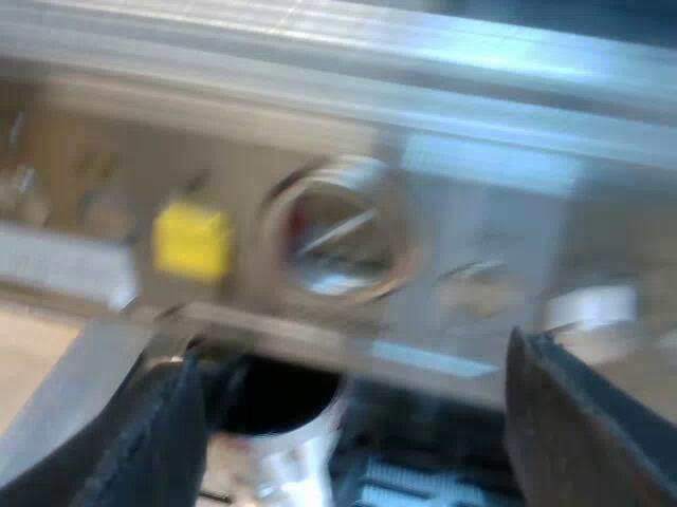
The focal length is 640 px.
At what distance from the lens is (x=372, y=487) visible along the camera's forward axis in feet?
1.332

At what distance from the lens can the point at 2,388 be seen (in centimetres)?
51.2

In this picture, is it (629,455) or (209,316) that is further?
(209,316)

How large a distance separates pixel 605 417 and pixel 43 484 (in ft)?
0.236

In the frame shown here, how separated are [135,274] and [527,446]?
15.2cm

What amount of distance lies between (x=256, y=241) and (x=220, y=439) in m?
0.137

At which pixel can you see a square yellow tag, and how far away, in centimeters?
(191, 239), 20.5 centimeters

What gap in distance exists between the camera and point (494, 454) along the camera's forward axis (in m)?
0.416

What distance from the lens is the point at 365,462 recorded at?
1.367ft

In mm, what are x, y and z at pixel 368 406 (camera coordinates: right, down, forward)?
(14, 97, 441)

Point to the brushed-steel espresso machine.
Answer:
[498, 210]

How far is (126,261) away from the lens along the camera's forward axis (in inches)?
8.75

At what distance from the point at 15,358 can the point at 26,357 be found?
1.0 cm

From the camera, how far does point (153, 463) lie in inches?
3.45

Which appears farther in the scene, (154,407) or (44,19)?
(44,19)

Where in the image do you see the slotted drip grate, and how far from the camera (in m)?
(418, 486), 0.406 m

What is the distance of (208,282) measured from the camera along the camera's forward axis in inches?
8.57

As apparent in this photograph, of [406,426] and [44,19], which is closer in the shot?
[44,19]

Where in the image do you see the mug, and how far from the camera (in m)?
(284, 443), 0.310 m

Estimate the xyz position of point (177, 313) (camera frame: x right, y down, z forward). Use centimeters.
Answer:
(-6.1, 1.7, 23.1)

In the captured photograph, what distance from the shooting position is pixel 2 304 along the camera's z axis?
241 mm

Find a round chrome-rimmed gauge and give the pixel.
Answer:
(341, 235)
